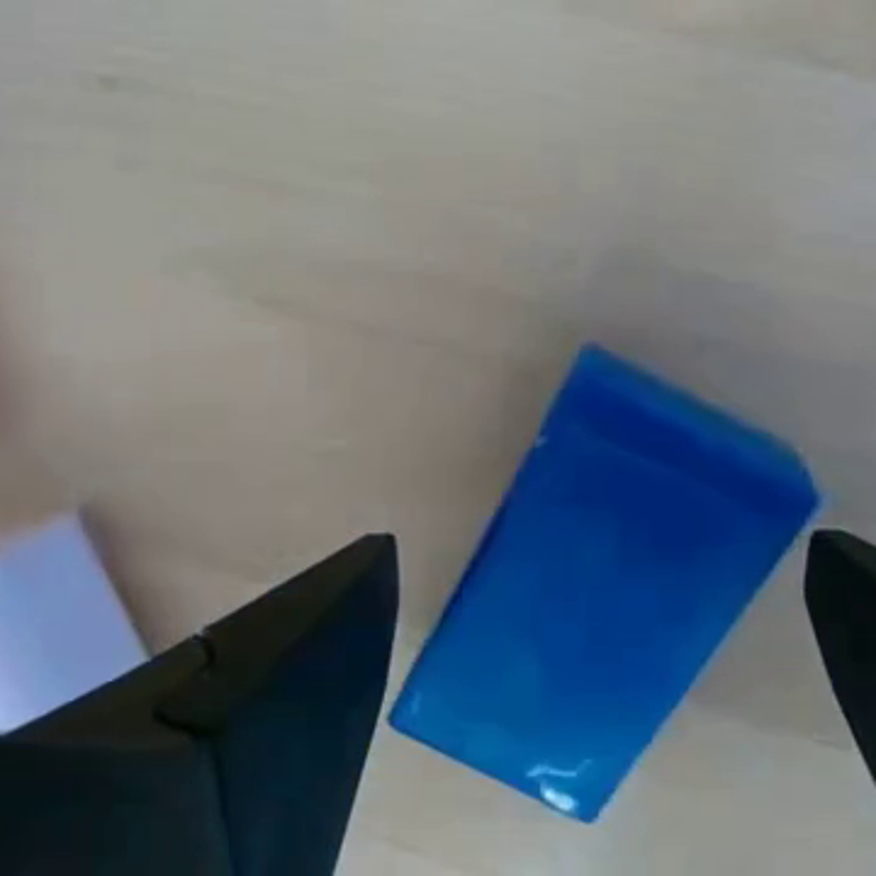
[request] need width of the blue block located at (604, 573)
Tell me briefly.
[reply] Maybe 1.4 inches.
